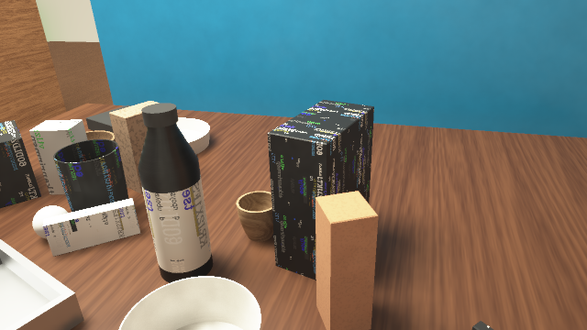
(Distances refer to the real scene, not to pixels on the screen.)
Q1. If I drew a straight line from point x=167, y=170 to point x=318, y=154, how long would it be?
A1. ~13.5 cm

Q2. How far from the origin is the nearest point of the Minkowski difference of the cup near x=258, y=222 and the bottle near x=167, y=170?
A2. ~4.1 cm

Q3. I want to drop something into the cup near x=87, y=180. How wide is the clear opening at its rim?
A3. ~6.9 cm

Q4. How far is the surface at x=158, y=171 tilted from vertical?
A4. ~21 degrees

